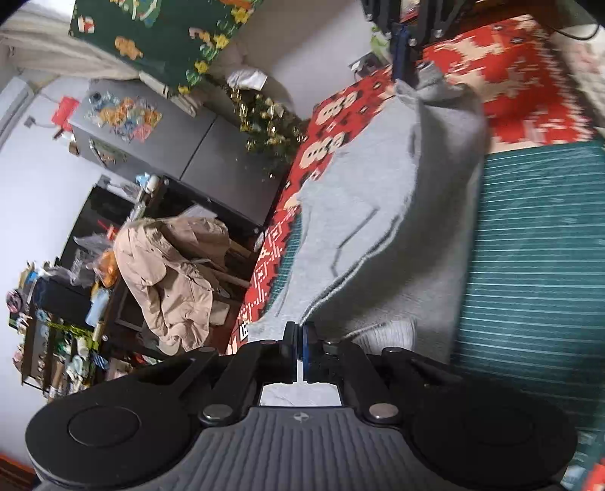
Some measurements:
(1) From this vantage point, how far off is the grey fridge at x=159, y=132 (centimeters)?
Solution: About 130.8 cm.
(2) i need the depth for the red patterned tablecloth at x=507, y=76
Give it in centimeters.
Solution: About 22.2 cm.
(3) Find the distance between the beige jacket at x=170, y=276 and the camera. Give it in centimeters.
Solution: About 95.5 cm.
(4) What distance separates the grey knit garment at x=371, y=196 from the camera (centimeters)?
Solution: About 33.5 cm.
